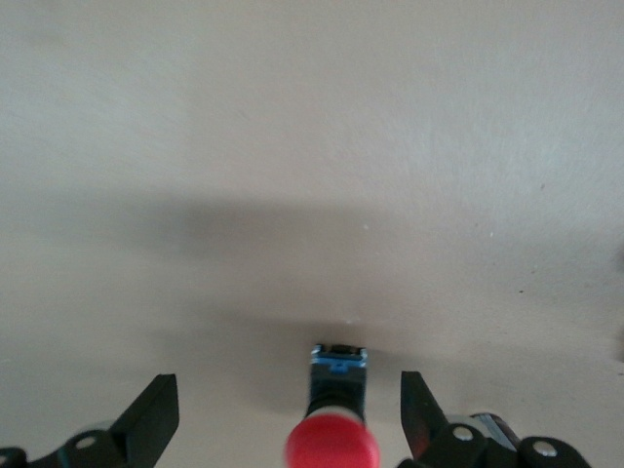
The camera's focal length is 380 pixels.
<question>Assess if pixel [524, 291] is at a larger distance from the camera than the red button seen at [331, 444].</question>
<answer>yes</answer>
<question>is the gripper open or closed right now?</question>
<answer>it's open, with a wide gap between the two fingers.</answer>
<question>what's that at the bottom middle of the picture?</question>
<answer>it's a rounded red cap or knob with a black and blue piece sticking out behind it.</answer>
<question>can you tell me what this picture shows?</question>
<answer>a robot gripper's two black fingers on either side of a red-topped object with a black and blue part, over a plain pale surface with a few specks on it.</answer>
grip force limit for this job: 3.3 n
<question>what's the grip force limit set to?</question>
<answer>it's set to 3.3 n.</answer>
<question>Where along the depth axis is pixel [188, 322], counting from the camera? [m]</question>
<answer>Close to 0.227 metres.</answer>
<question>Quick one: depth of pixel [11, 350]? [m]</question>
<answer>About 0.242 metres from the camera.</answer>
